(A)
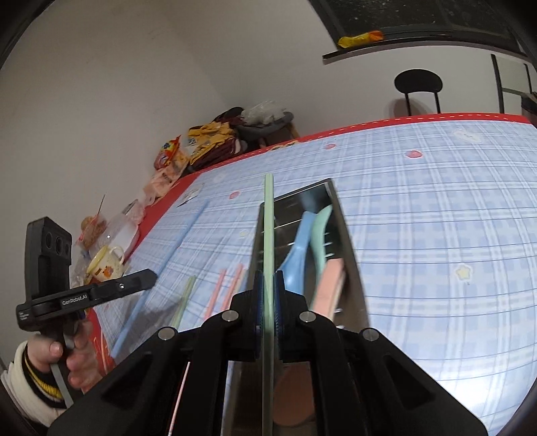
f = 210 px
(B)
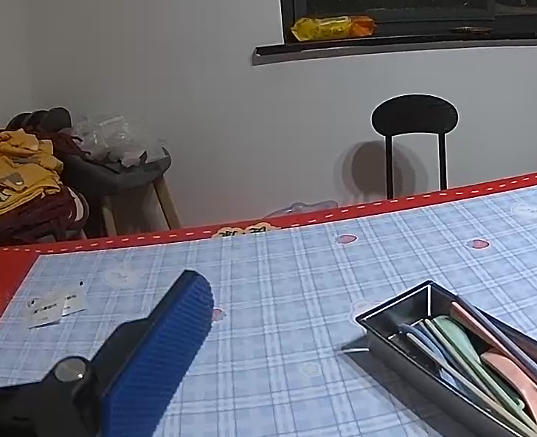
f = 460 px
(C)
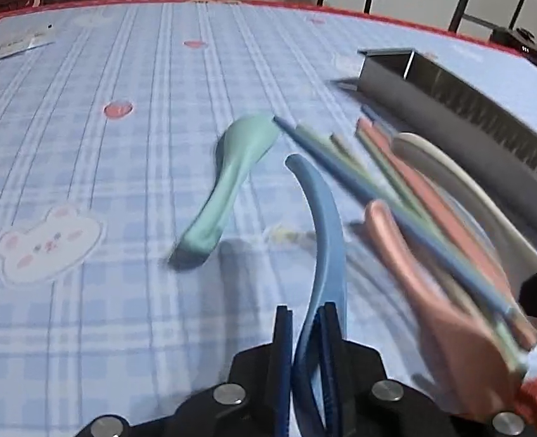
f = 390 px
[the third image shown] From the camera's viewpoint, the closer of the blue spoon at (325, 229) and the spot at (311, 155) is the blue spoon at (325, 229).
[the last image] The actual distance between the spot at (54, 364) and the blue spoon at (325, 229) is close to 134 mm.
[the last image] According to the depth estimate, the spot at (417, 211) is 254 mm from the camera.
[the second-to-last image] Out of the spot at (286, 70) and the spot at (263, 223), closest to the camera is the spot at (263, 223).
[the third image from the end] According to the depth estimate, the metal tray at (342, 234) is 167 mm from the camera.
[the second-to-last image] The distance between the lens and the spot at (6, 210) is 814 mm.
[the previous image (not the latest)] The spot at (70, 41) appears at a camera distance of 1245 mm.
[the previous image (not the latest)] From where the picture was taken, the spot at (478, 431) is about 308 mm away.
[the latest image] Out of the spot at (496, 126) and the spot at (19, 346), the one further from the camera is the spot at (496, 126).
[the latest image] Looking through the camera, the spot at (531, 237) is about 259 mm away.
